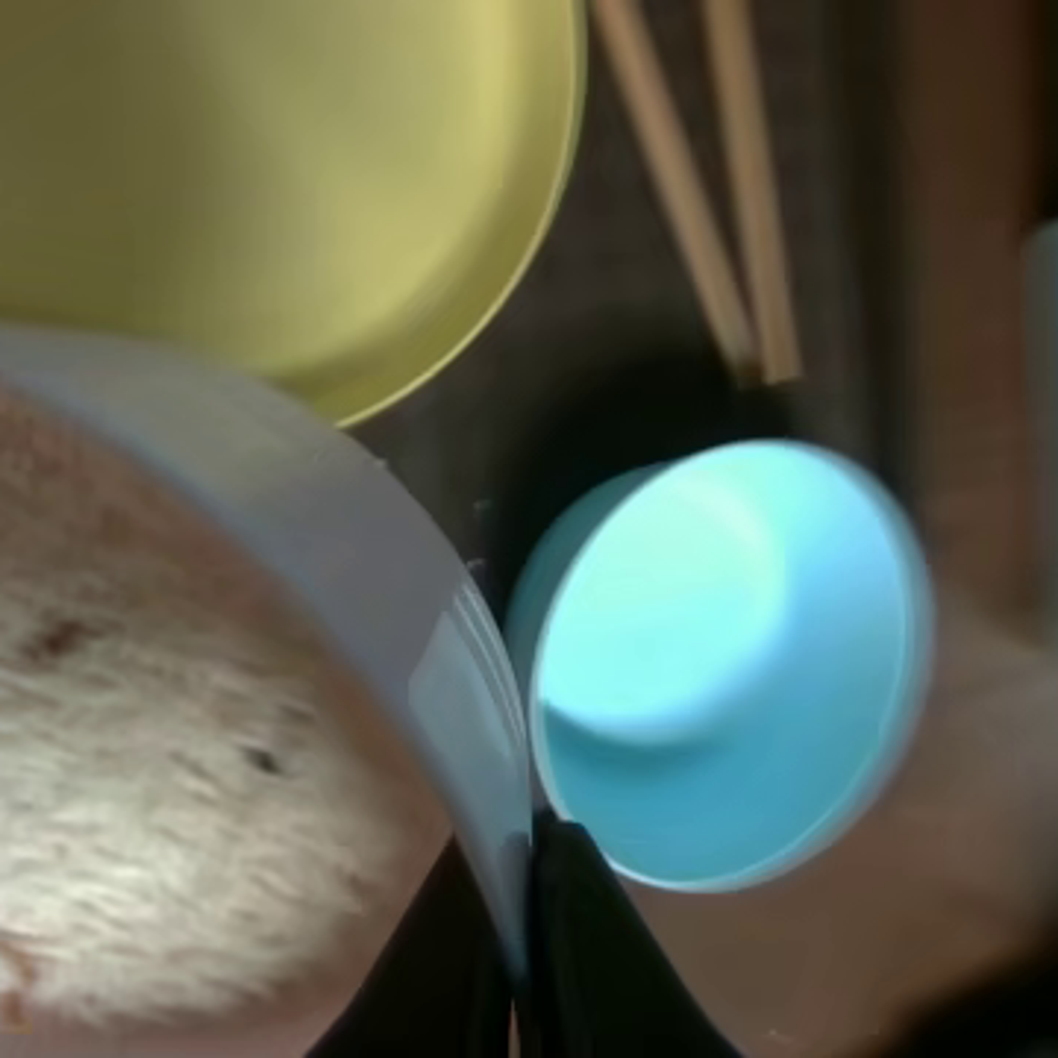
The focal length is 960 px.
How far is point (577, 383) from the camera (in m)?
0.26
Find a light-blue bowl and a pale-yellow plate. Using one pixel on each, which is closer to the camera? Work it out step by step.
Light-blue bowl: pixel (721, 612), depth ~ 29.2 cm
Pale-yellow plate: pixel (239, 177), depth ~ 21.9 cm
Comparison: 21.9 < 29.2
Closer: pale-yellow plate
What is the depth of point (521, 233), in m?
0.24
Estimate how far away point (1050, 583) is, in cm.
35.0
